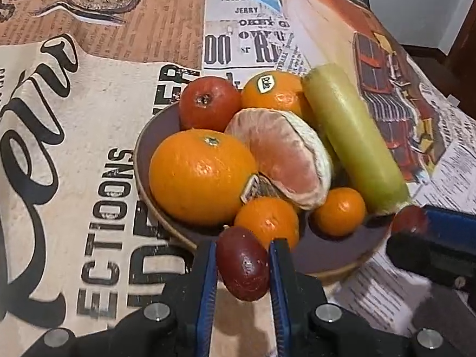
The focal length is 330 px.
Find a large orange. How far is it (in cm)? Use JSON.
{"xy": [200, 170], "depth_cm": 17.2}
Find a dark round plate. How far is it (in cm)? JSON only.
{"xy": [320, 256], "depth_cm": 19.2}
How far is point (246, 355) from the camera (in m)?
0.157
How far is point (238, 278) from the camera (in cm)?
10.6
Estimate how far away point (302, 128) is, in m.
0.194
